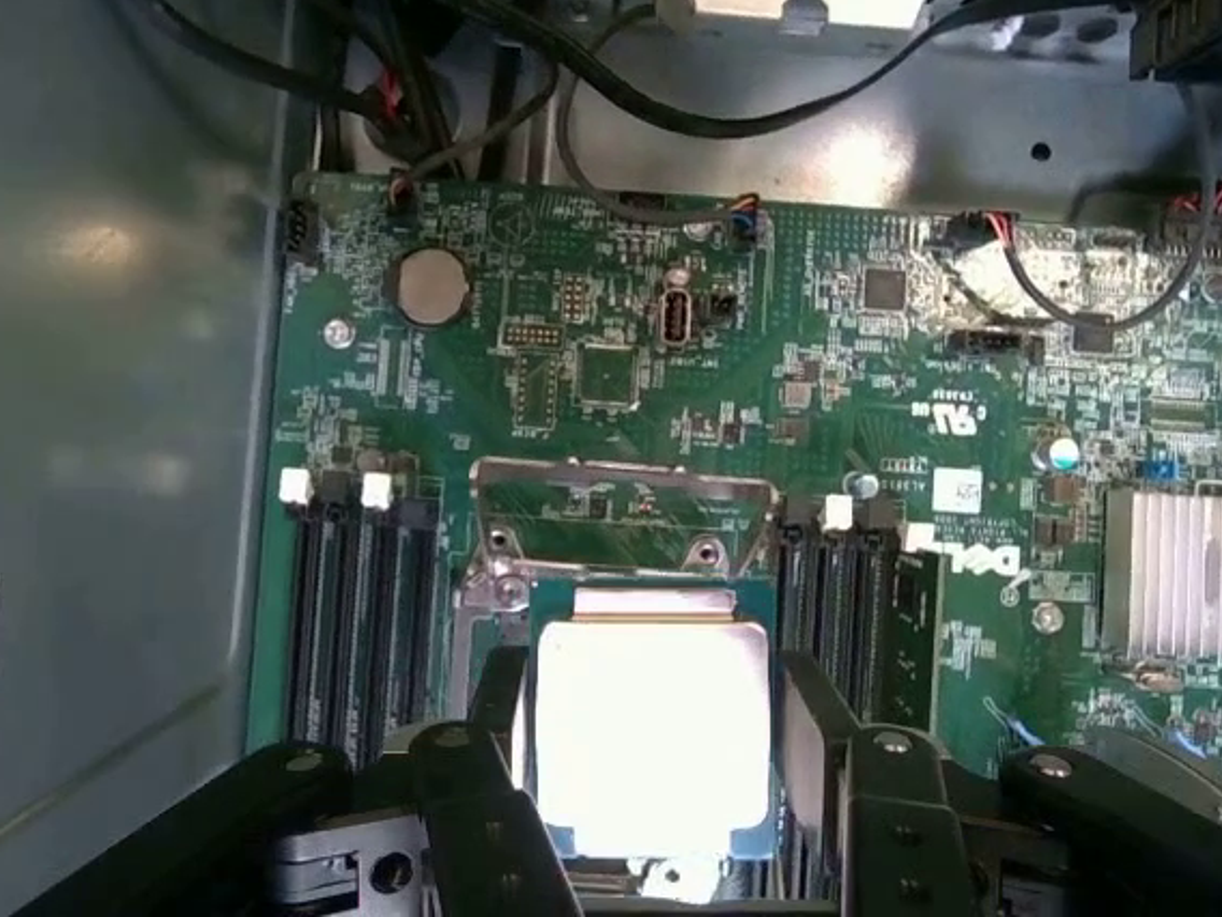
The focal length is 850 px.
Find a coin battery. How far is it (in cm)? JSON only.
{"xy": [433, 283], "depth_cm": 22.5}
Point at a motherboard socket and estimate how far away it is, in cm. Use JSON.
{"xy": [508, 590], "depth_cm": 22.1}
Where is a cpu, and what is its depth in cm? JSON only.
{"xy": [644, 735], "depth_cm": 14.1}
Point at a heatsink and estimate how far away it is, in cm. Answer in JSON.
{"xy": [1192, 575], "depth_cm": 21.8}
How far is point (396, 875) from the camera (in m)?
0.099
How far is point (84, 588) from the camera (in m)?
0.150
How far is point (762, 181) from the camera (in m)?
0.246
